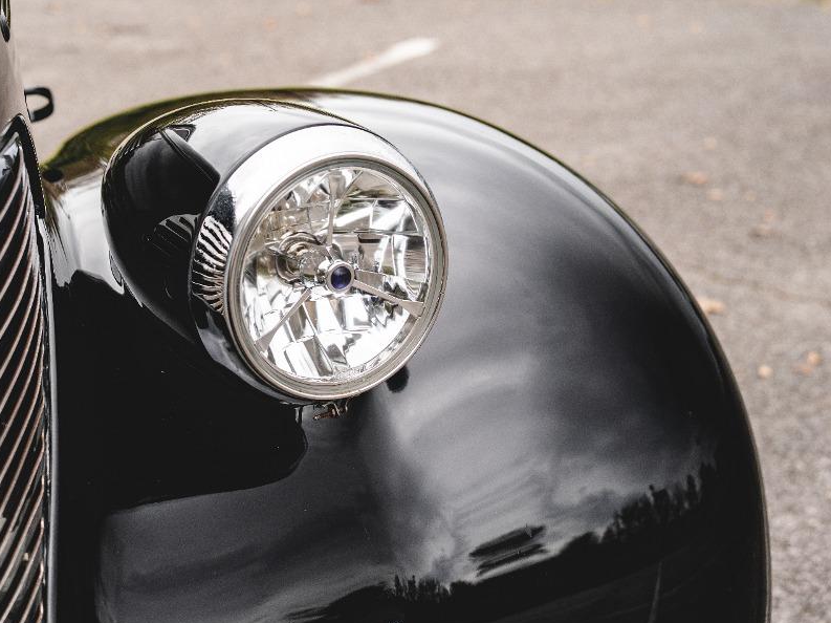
In camera coordinates, the black front fender has a depth of 5.1 feet.
The width of the headlight chrome bezel ring is 0.7 feet.
From the lens, the headlight lens at (323, 260) is about 5.0 feet away.
The headlight lens at (323, 260) measures 0.6 feet across.
